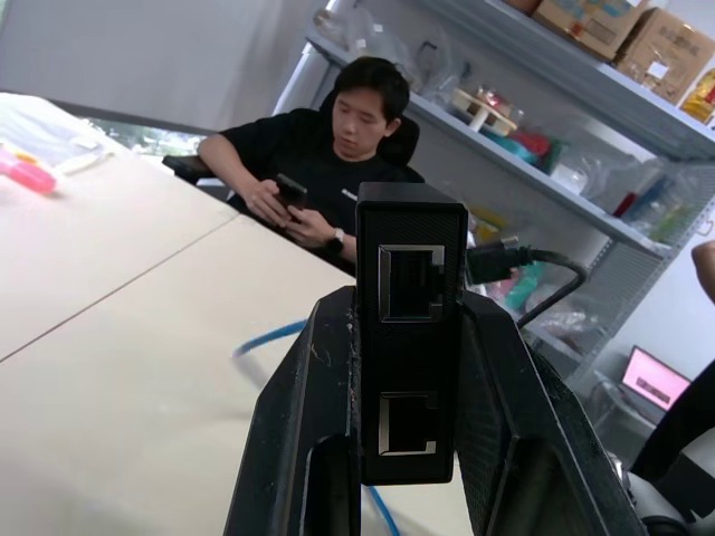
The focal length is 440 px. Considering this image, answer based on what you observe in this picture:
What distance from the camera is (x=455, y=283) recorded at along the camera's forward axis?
8.4cm

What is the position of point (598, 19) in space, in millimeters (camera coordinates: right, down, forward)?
(645, -674, 1167)

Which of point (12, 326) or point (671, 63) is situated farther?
point (671, 63)

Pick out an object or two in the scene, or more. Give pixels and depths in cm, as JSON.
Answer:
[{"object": "small black box", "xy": [407, 335], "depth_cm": 8.5}, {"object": "seated person", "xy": [334, 123], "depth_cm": 114.0}]

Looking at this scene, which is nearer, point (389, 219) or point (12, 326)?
point (389, 219)

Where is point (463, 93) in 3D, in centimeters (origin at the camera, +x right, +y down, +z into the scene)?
(35.0, -59.0, 146.2)

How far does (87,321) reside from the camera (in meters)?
0.32

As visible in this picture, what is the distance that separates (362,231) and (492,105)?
155.0 cm

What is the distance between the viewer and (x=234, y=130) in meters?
1.20

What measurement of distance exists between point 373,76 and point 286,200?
39.5 cm

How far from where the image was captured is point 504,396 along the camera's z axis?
6.2 cm

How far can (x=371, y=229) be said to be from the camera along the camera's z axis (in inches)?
3.28

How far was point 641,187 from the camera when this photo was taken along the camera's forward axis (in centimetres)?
151.1

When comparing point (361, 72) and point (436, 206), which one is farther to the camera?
point (361, 72)

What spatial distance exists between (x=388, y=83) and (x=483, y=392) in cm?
111.3

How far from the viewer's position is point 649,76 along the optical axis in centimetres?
122.3

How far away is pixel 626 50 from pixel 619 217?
551mm

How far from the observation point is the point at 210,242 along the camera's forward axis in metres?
0.56
